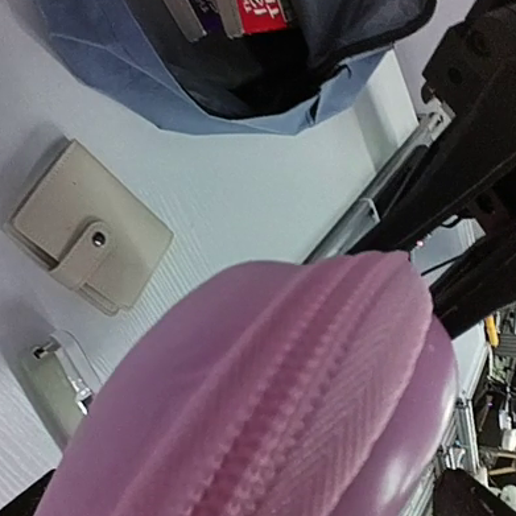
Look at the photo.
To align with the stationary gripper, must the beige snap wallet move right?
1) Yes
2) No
1) Yes
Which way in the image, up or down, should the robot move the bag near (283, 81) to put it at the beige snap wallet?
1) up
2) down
2) down
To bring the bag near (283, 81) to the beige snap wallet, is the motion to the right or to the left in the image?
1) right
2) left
2) left
